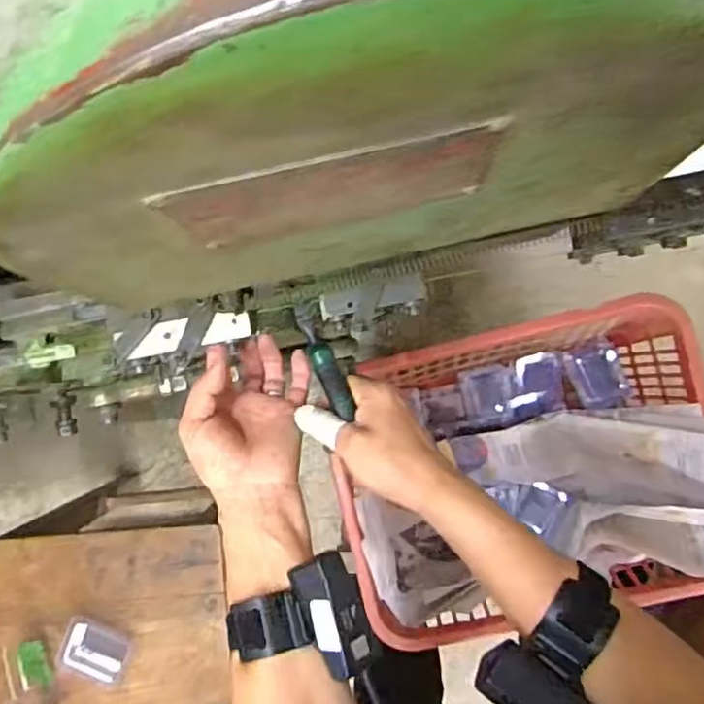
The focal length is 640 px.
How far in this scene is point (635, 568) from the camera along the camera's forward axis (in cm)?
87.1

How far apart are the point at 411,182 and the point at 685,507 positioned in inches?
28.45

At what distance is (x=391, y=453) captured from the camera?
16.84 inches

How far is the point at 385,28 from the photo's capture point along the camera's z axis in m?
0.152

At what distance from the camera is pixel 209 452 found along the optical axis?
423 millimetres

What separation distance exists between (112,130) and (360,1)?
7.6 cm

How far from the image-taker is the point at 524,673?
1.275 feet

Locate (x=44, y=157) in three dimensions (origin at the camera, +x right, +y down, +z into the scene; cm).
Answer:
(-9.0, -5.6, 18.2)

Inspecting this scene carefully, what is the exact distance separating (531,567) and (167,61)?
0.358 meters

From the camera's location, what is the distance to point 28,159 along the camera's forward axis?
0.595 ft

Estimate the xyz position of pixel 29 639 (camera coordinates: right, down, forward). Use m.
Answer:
(-0.396, 0.351, 0.752)

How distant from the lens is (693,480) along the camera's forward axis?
0.778 metres

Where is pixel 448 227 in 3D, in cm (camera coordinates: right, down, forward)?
(5.1, -6.8, 35.4)

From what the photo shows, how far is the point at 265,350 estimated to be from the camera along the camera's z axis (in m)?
0.509

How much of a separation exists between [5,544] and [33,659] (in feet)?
0.475

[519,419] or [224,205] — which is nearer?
[224,205]

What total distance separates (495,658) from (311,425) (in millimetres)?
190

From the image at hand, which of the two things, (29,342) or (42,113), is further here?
(29,342)

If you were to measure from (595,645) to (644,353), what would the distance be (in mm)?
630

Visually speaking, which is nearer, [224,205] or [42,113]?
[42,113]

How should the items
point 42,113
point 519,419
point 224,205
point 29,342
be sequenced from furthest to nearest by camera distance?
1. point 519,419
2. point 29,342
3. point 224,205
4. point 42,113

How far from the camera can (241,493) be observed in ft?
1.370

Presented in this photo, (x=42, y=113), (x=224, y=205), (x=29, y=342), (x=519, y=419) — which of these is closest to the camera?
(x=42, y=113)
